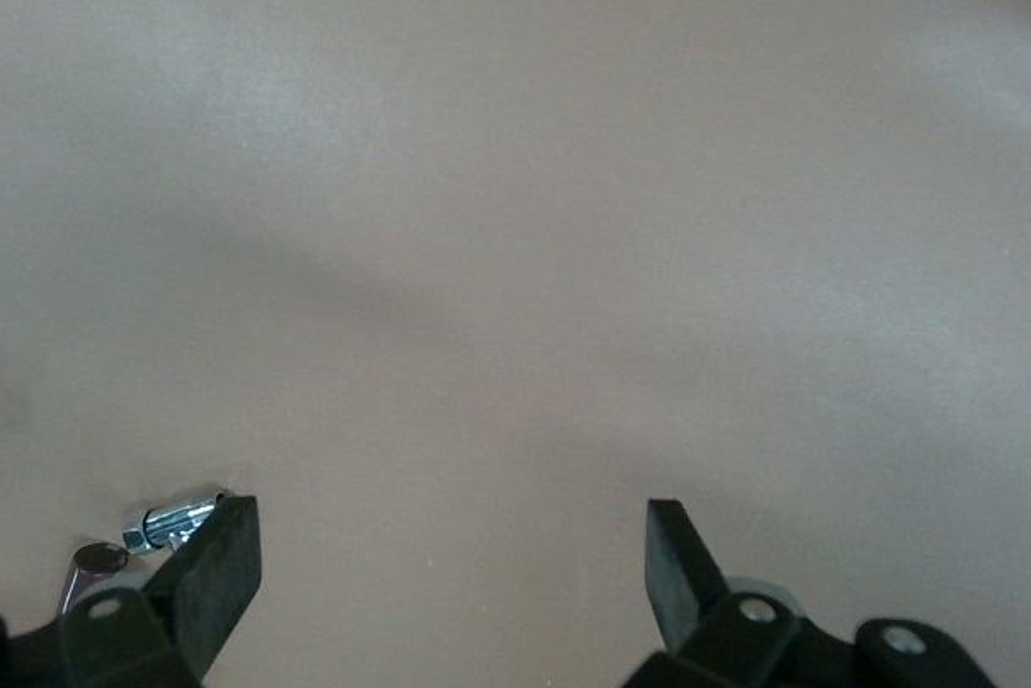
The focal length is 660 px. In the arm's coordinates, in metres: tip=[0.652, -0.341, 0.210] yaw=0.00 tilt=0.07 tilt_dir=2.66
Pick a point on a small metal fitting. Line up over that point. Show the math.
Small metal fitting: at (153, 527)
Where the gripper would land: (499, 373)
Error right in the picture ≈ -0.205 m
Error up in the picture ≈ -0.087 m
Picture right, in the arm's axes = (cos(yaw), sin(yaw)) = (cos(0.00), sin(0.00)) = (1.000, 0.000)
Picture up, in the arm's axes = (-sin(yaw), cos(yaw)) = (0.000, 1.000)
Move = error right * picture right + error up * picture up = -0.205 * (1.000, 0.000) + (-0.087) * (0.000, 1.000) = (-0.205, -0.087) m
New position = tip + move = (0.652, -0.341) + (-0.205, -0.087) = (0.447, -0.428) m
Distance to move = sqrt((-0.205)^2 + (-0.087)^2) = 0.223 m
Already lined up (within 0.02 m)? 0.223 >= 0.02, so no
